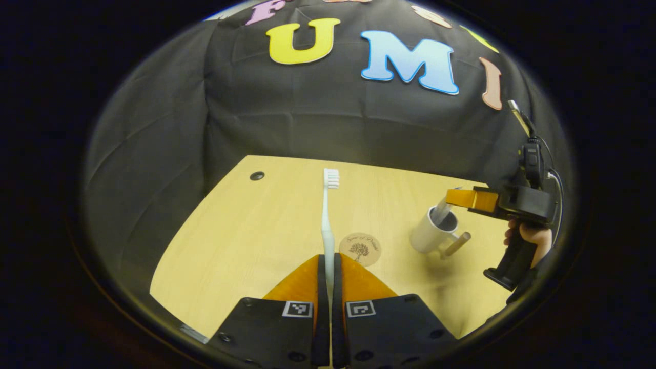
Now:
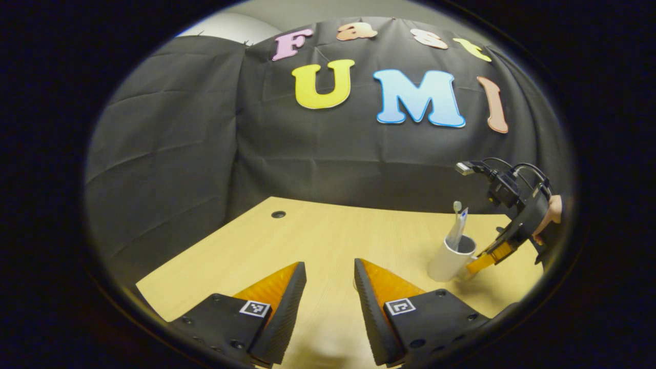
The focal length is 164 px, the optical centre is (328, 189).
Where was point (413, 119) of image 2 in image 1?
[402, 79]
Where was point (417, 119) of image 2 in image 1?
[406, 79]
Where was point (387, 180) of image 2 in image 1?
[369, 136]
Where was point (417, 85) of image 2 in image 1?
[410, 48]
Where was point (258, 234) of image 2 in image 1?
[241, 203]
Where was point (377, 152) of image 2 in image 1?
[360, 108]
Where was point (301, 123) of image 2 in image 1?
[275, 79]
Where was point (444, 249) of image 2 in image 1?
[427, 221]
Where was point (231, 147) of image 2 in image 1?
[201, 110]
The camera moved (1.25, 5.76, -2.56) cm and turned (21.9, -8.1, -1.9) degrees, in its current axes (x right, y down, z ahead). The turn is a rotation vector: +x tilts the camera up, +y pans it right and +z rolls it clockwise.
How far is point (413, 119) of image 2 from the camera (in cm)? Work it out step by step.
Same point in image 1: (402, 79)
Lens distortion: too large to triangulate
Estimated depth ≈ 63.4 cm
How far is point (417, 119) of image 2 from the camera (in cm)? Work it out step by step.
Same point in image 1: (406, 79)
Lens distortion: too large to triangulate
Estimated depth ≈ 62.6 cm
